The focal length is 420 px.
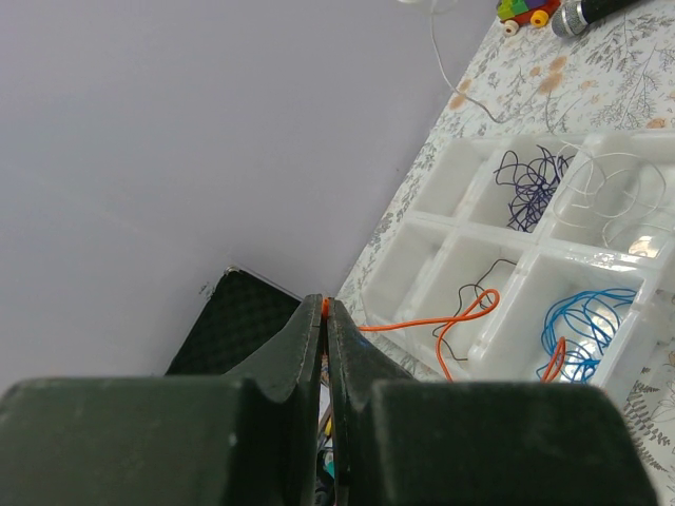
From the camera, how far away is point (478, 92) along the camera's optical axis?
791 mm

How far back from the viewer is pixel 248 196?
0.739m

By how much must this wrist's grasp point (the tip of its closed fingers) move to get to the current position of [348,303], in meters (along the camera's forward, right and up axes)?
(0.651, 0.039, -0.071)

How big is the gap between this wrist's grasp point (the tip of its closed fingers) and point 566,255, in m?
0.357

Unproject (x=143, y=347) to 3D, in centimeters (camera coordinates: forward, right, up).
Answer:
(70.6, -31.8, -15.5)

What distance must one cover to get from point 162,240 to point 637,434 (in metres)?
0.669

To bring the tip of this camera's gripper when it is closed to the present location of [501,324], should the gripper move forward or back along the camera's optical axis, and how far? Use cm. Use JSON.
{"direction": "forward", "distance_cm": 28.3}

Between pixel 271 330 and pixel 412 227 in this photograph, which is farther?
pixel 271 330

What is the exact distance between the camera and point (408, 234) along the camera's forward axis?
647 mm

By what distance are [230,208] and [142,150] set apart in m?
0.166

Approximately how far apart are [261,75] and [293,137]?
0.386 ft

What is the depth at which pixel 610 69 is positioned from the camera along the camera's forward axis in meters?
0.578

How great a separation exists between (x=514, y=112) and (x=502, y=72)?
0.127m

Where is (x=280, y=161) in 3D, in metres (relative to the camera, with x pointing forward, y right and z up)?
(0.752, -0.089, 0.173)

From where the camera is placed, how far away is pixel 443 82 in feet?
2.864

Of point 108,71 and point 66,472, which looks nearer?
point 66,472

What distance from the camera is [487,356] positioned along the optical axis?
1.415ft

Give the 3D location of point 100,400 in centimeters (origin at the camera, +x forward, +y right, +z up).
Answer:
(3.3, -1.8, -1.1)

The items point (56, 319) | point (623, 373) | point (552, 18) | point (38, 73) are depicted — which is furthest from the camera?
point (552, 18)

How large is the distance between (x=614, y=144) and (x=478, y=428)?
0.534 meters

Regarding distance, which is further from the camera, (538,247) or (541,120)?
(541,120)

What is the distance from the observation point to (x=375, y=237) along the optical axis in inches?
32.74

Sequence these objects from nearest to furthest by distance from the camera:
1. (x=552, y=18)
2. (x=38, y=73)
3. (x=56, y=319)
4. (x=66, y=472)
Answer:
(x=66, y=472) < (x=38, y=73) < (x=56, y=319) < (x=552, y=18)

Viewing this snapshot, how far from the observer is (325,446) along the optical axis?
0.103 m

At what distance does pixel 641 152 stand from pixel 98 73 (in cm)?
72.8

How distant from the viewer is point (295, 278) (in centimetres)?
81.0

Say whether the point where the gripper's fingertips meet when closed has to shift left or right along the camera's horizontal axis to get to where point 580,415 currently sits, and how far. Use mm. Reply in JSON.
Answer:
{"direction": "right", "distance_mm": 21}
